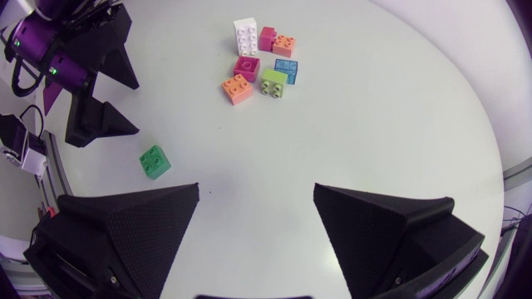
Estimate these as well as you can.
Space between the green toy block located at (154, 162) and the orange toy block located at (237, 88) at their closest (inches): 4.4
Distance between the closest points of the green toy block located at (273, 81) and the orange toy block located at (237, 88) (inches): 0.5
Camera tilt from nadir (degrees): 18
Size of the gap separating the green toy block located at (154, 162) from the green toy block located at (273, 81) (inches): 6.0
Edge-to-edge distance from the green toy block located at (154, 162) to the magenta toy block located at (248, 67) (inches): 5.6
